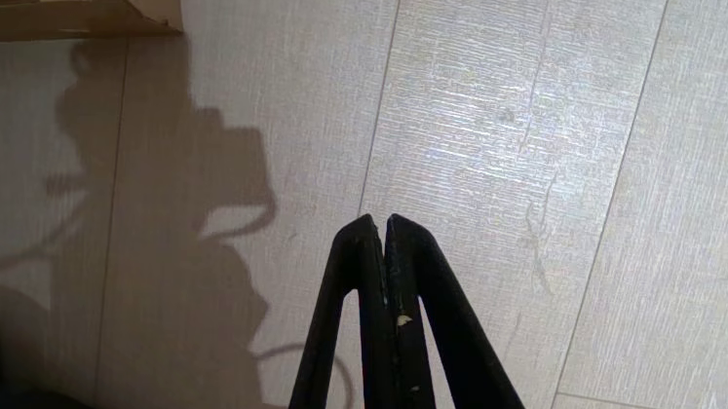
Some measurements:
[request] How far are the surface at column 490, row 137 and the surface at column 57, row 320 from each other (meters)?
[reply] 0.399
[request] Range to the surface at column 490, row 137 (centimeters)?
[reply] 51.2
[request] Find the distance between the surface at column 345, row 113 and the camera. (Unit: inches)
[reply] 19.8
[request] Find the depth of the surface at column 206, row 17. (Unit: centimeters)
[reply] 48.6
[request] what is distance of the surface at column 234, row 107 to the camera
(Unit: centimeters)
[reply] 49.9
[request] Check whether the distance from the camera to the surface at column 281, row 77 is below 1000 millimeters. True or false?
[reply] true
